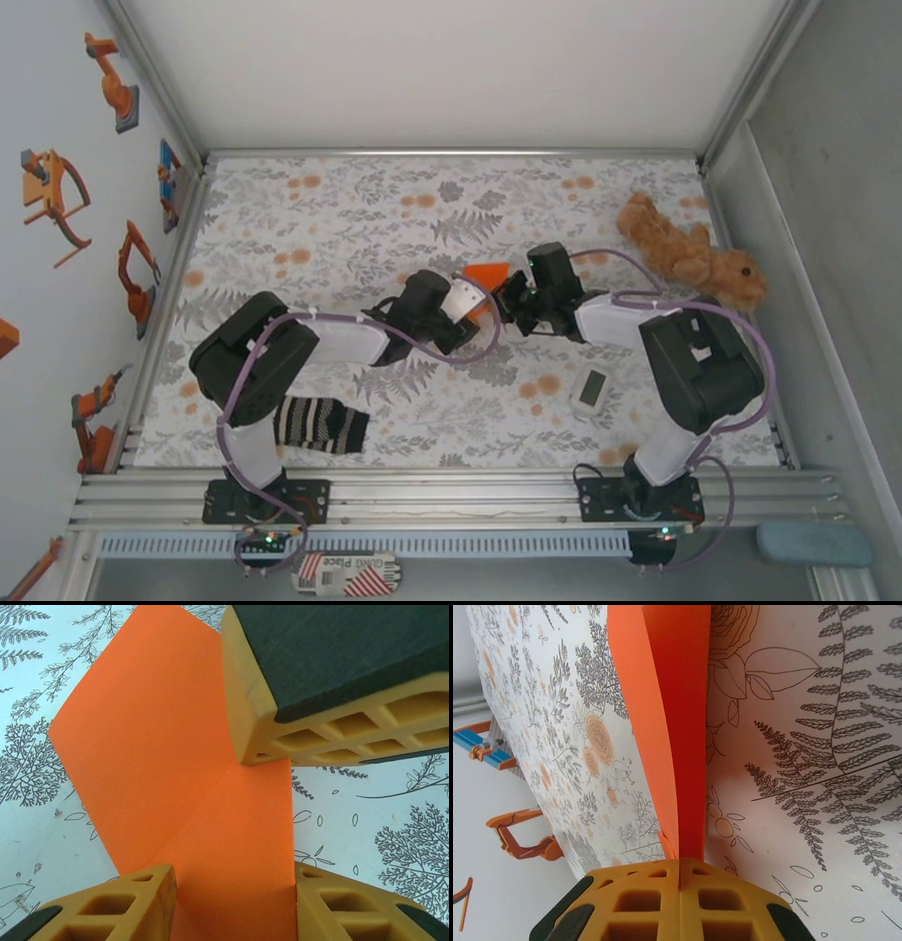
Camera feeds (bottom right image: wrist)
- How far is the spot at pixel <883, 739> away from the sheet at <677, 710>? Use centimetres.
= 5.7
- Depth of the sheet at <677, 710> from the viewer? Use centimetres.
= 8.3
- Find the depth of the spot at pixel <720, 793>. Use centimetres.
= 13.2
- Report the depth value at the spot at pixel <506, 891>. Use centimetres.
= 60.9
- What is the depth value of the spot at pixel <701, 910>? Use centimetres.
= 6.2
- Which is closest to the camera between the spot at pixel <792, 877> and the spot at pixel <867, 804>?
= spot at pixel <867, 804>
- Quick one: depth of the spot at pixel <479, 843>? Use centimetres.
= 61.1
